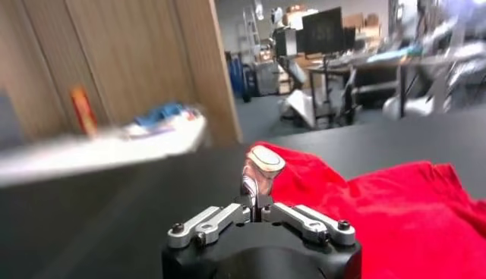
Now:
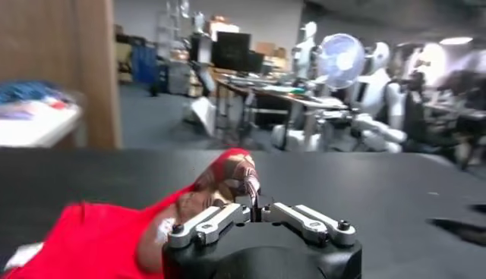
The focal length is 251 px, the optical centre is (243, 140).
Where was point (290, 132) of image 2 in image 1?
[408, 103]
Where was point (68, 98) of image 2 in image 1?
[196, 111]
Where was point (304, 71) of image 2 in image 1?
[412, 27]
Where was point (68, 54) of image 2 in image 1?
[184, 75]
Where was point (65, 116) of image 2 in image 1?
[198, 125]
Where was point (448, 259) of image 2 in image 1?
out of view
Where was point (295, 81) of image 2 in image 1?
[401, 44]
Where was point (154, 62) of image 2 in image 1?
[241, 70]
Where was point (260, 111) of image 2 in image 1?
[360, 91]
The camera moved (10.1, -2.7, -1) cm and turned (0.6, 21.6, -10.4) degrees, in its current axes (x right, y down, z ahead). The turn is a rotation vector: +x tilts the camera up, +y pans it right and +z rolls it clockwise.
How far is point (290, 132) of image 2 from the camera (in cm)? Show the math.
In image 1: (408, 103)
Lens distortion: small
Without the rotation = (408, 103) rotated by (-0.6, -21.6, 10.4) degrees = (298, 129)
Shift in x = 298 - 290 = 8 px, too small to triangulate
Depth by eye ≈ 295.1 cm
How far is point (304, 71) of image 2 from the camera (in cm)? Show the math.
In image 1: (412, 27)
Lens distortion: small
Without the rotation = (412, 27) rotated by (-0.6, -21.6, 10.4) degrees = (312, 67)
Shift in x = 312 - 304 = 8 px, too small to triangulate
Depth by eye ≈ 291.6 cm
